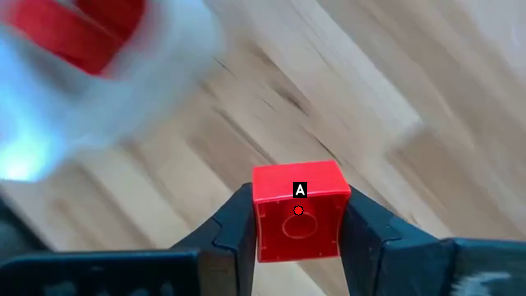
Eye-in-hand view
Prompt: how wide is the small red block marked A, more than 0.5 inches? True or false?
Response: True

